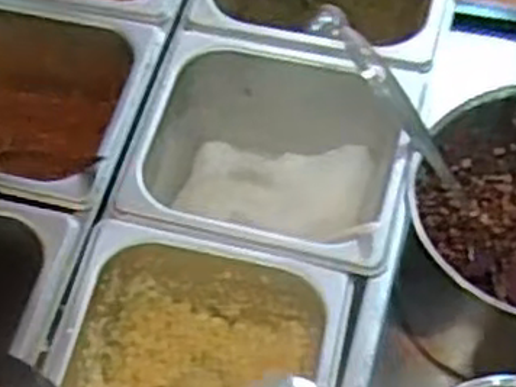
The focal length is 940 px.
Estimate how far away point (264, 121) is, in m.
0.594
